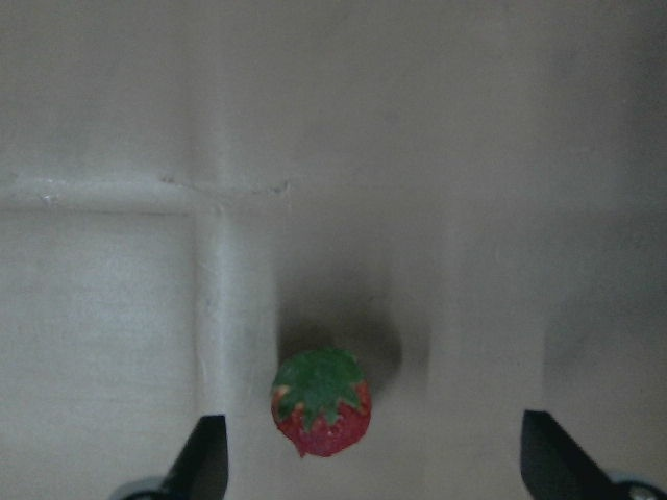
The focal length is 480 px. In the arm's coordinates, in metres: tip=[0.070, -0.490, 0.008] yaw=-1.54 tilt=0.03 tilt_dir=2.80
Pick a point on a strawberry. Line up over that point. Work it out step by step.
Strawberry: pixel (320, 402)
Spot straight below the gripper: (370, 410)
Gap right in the picture ≈ -0.016 m
Gap up in the picture ≈ 0.015 m
Picture right, in the arm's axes = (cos(yaw), sin(yaw)) = (cos(-1.54), sin(-1.54)) = (0.031, -1.000)
Picture up, in the arm's axes = (-sin(yaw), cos(yaw)) = (1.000, 0.031)
Move = gap right * picture right + gap up * picture up = -0.016 * (0.031, -1.000) + 0.015 * (1.000, 0.031) = (0.015, 0.016) m
Goal = tip + move = (0.070, -0.490) + (0.015, 0.016) = (0.085, -0.474) m
Distance to move = sqrt(0.015^2 + 0.016^2) = 0.022 m
Already lined up (within 0.02 m)? 0.022 >= 0.02, so no
